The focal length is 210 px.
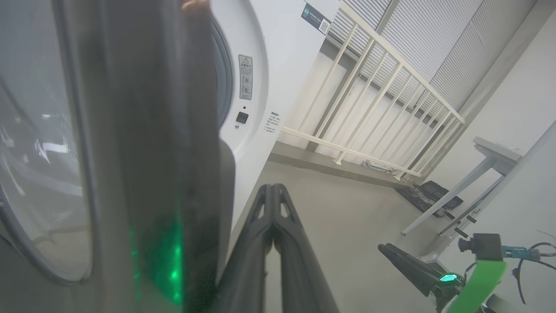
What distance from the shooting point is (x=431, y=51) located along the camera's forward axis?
1.45 meters

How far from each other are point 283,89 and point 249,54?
9.3cm

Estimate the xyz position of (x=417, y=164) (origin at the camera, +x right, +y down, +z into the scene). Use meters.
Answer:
(1.343, 0.115, 2.046)

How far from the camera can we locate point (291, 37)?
1.272 ft

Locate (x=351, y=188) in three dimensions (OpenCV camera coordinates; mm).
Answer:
(549, 258, 1582)

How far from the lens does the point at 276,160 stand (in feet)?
4.80

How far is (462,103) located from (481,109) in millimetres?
213

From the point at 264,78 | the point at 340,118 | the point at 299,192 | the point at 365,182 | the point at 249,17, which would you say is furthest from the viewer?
the point at 365,182

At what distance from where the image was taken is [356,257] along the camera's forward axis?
934mm

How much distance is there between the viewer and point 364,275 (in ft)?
2.82

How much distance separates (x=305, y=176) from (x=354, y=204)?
0.36 metres

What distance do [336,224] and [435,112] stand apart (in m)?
1.38

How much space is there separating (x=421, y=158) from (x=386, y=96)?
0.89m

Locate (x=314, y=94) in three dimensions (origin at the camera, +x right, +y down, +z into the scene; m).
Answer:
(0.246, -0.374, 1.396)

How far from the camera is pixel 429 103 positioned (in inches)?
65.83

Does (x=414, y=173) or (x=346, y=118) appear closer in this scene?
(x=346, y=118)

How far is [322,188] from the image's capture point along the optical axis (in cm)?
138.2

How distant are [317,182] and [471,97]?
5.299 feet

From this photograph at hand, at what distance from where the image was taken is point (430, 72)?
5.062ft

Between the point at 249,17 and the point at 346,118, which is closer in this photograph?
the point at 249,17

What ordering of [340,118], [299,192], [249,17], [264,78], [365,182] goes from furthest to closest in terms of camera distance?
[365,182]
[340,118]
[299,192]
[264,78]
[249,17]

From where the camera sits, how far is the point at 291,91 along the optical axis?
0.45 metres

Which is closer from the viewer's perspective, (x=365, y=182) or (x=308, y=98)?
(x=308, y=98)
